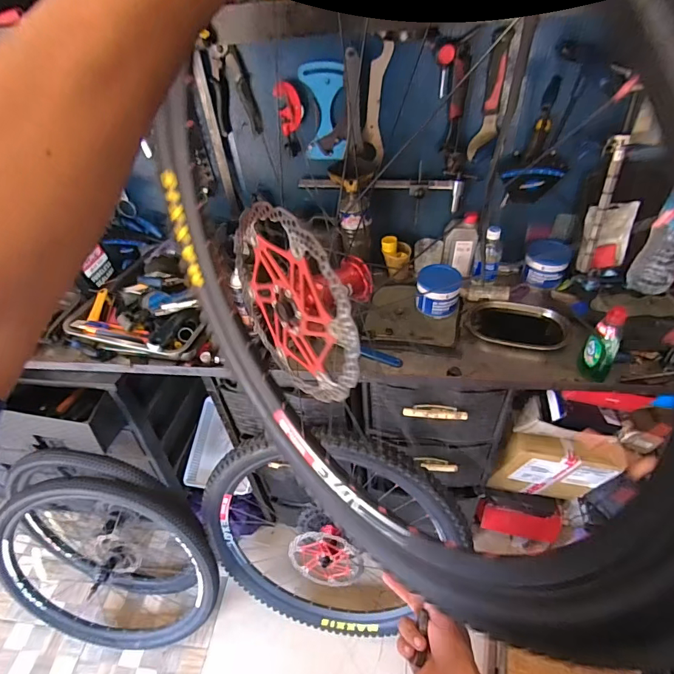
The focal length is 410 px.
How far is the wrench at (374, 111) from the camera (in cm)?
91.2
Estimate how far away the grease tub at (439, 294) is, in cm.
100.7
